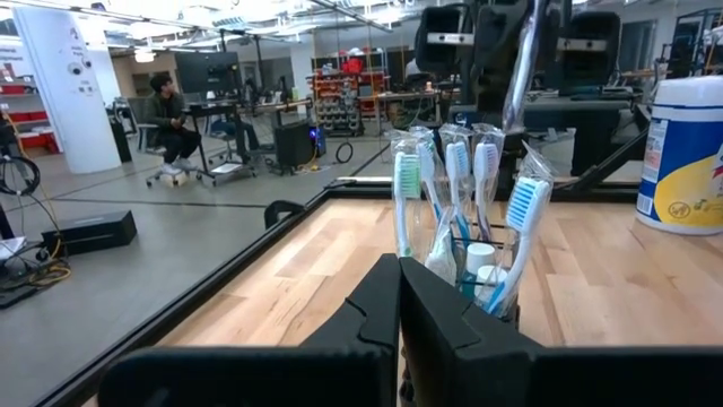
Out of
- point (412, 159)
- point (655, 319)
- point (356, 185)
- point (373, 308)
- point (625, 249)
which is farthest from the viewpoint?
point (356, 185)

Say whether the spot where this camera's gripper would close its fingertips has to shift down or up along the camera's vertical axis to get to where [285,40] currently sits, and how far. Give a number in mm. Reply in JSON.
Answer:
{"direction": "up", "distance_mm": 2319}

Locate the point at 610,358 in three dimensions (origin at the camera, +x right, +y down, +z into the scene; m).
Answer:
(0.024, 0.015, 0.035)

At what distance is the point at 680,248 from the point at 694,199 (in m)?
0.073

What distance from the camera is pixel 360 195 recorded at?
772 mm

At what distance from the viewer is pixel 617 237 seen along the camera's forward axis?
529 mm

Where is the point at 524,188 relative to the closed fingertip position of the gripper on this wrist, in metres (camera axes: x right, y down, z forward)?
(0.080, -0.030, 0.095)

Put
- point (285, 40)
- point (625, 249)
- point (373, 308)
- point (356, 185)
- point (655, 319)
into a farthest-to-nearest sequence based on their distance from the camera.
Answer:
point (285, 40), point (356, 185), point (625, 249), point (655, 319), point (373, 308)

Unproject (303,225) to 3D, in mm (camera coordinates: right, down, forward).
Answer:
(-109, 33, 653)

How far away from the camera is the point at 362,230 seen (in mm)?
621

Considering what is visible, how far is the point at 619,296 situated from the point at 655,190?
0.228m

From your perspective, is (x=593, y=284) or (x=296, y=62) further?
(x=296, y=62)

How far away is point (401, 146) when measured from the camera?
0.799 feet

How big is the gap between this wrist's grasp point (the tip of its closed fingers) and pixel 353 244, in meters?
0.466

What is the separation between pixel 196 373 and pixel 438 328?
0.143 feet

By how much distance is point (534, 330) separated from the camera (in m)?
0.367

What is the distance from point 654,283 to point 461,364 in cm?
49.1

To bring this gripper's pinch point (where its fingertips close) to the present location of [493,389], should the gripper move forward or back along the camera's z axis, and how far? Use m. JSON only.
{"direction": "back", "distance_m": 0.063}

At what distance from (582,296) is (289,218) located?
46.4 cm

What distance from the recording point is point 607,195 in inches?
25.72

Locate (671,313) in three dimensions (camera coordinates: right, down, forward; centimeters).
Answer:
(31.5, 11.0, 37.2)

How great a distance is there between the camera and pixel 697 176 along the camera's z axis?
49.1 cm

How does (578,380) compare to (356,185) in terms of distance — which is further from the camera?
(356,185)

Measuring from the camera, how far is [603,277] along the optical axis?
439 millimetres

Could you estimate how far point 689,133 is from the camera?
0.481 metres

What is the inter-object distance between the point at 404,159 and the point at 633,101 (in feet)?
3.077

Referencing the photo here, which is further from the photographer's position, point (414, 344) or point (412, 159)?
point (412, 159)
